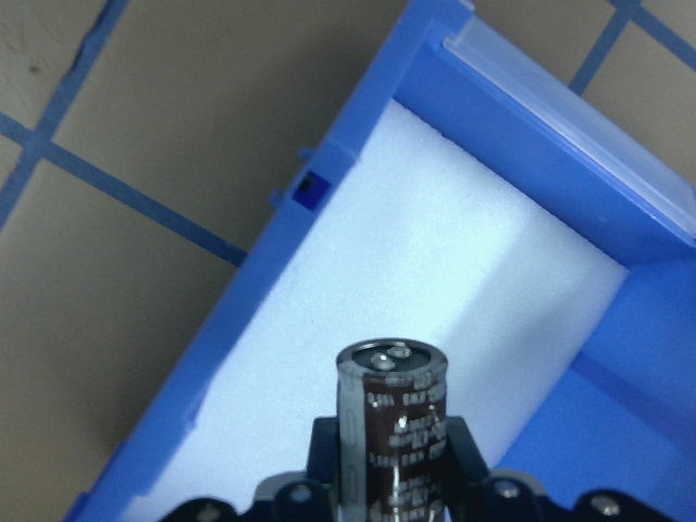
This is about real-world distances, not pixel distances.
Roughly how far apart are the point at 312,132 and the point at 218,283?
0.337 ft

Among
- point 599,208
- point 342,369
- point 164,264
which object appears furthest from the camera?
point 164,264

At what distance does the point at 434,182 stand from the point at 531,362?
0.427 feet

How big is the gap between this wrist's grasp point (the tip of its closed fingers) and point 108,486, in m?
0.110

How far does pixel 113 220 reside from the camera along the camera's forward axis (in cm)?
28.0

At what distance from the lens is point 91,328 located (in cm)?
28.9

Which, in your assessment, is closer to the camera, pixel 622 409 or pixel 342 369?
pixel 342 369

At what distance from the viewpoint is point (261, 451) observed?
0.304 m

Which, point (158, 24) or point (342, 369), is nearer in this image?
point (342, 369)

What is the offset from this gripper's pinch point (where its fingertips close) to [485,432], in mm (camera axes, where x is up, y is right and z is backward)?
(-51, 72, -159)

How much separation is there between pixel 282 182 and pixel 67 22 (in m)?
0.137

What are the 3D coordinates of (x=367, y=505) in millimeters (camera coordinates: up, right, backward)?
(-62, 3, -125)

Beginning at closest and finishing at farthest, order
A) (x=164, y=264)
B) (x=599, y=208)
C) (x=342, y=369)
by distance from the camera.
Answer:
(x=342, y=369) → (x=599, y=208) → (x=164, y=264)

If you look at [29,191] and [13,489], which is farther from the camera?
[13,489]

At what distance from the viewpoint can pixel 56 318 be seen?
0.286m

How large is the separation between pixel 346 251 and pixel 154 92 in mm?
135

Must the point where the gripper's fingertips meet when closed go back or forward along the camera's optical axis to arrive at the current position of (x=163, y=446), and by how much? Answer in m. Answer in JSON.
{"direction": "forward", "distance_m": 0.026}

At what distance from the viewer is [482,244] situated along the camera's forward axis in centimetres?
29.9

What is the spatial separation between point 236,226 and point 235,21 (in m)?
0.111

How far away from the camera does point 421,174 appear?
0.938ft

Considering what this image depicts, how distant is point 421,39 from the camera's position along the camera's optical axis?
19.5cm

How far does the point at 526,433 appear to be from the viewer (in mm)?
318

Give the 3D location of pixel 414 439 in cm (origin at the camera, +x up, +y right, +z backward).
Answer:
(-4.5, 1.5, -12.5)

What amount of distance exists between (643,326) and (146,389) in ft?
0.950

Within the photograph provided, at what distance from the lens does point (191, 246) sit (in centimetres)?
28.7

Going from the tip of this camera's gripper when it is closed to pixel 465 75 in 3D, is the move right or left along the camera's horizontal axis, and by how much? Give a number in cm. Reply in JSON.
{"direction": "right", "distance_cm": 3.7}

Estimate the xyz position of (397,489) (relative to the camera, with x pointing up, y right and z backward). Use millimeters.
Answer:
(-58, 11, -124)
